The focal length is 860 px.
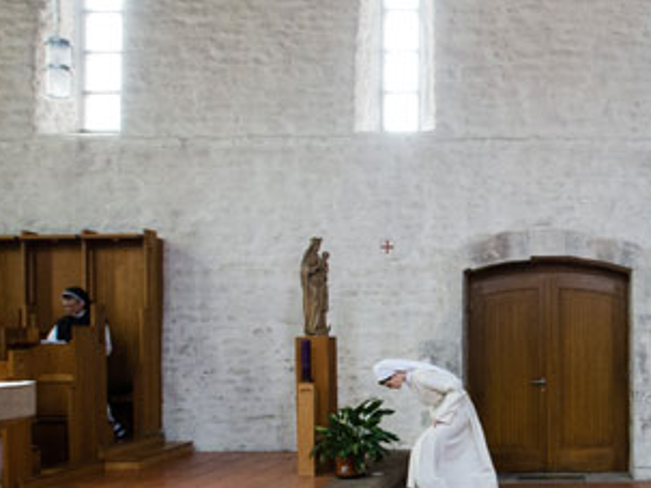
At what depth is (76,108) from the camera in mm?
9615

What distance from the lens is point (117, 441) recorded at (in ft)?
27.5

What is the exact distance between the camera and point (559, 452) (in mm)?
8600

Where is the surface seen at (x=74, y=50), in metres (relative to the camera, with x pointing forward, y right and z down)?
(9.62, -2.64, -2.06)

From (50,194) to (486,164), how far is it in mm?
4470

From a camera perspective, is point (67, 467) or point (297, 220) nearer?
point (67, 467)

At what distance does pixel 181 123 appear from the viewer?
29.9 ft

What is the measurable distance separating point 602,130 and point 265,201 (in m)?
3.52

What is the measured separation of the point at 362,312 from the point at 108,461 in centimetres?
271

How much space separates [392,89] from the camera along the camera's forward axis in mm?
9146

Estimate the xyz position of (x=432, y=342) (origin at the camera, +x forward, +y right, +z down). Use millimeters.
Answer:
(8607, 1085, 996)

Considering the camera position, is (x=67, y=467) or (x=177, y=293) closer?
(x=67, y=467)

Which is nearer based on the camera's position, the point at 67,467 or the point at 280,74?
the point at 67,467

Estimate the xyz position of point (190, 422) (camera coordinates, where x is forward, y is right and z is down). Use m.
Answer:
(8.94, -1.35, 1.81)

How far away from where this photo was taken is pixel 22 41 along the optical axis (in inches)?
371

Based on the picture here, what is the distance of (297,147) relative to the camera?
8913mm

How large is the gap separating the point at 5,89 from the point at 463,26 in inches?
188

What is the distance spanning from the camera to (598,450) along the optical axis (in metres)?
8.58

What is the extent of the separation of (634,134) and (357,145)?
2.83 m

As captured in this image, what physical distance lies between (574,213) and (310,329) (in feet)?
9.83

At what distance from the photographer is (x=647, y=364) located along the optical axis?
328 inches
